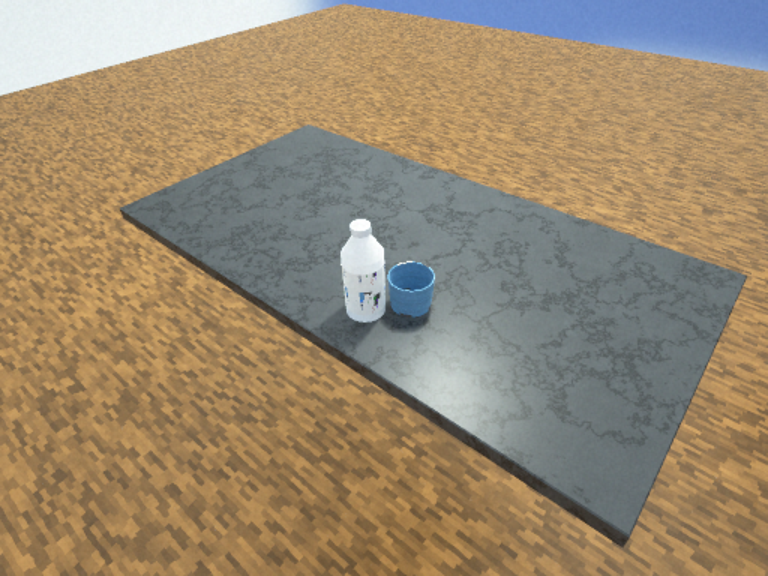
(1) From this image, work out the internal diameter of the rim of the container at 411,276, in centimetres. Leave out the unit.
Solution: 7.2
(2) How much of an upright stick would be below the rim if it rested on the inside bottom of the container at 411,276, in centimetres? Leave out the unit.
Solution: 5.7
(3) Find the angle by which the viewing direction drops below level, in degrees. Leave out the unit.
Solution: 41
